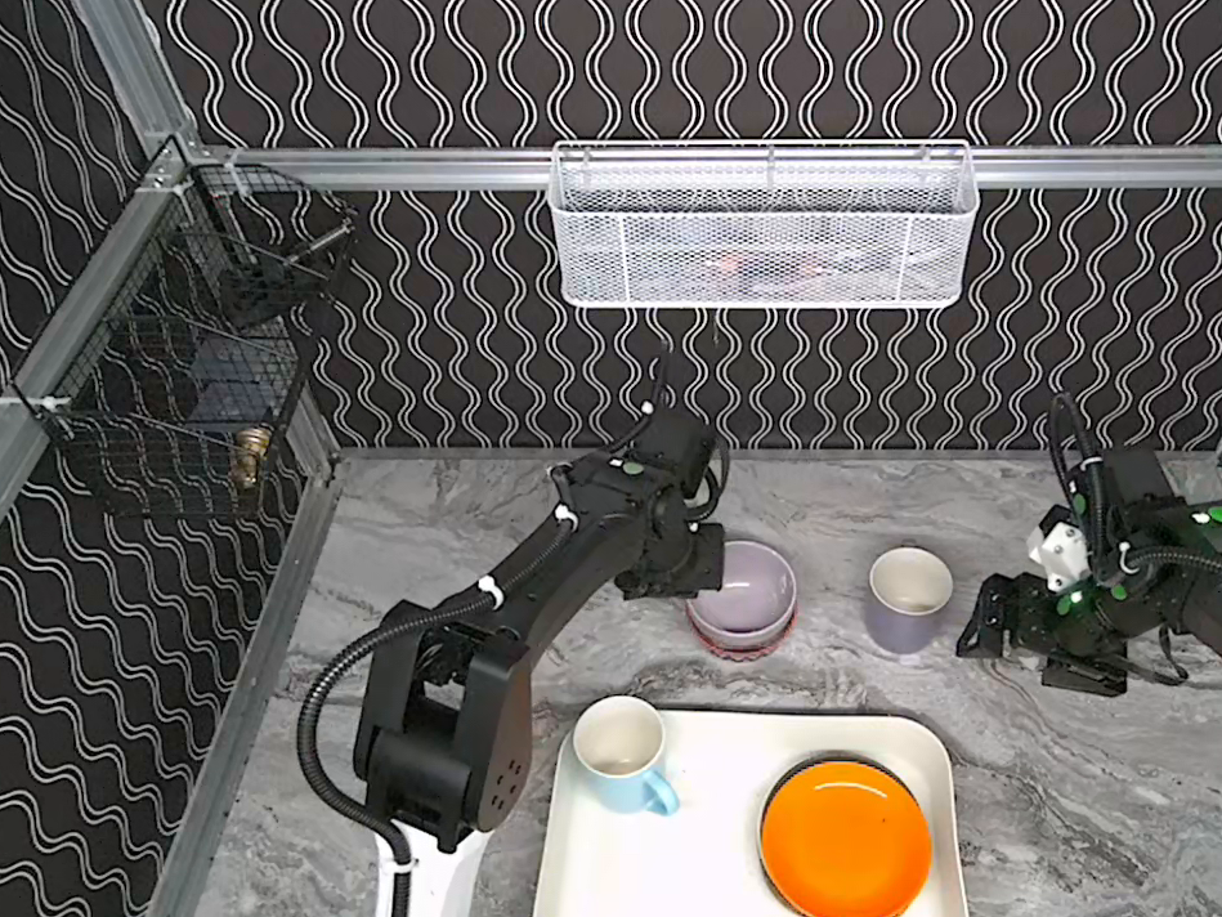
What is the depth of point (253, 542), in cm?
112.1
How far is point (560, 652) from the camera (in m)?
1.040
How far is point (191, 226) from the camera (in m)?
0.925
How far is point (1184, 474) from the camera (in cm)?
121.0
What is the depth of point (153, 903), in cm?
92.1
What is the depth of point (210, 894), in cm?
88.3
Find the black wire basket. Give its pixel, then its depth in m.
(195, 367), 0.926 m
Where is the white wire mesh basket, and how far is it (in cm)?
(761, 226), 61.7 cm
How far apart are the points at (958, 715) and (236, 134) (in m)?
0.928
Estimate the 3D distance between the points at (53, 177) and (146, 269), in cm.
9.3
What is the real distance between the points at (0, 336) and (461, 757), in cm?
50.5
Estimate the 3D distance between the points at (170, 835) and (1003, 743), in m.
0.837
